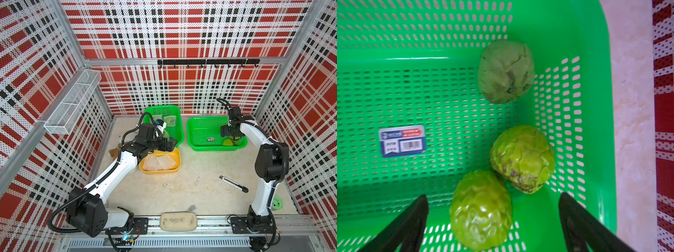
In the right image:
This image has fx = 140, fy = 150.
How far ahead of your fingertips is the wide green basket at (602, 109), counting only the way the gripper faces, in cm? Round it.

5 cm.

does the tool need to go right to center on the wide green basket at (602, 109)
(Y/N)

Y.

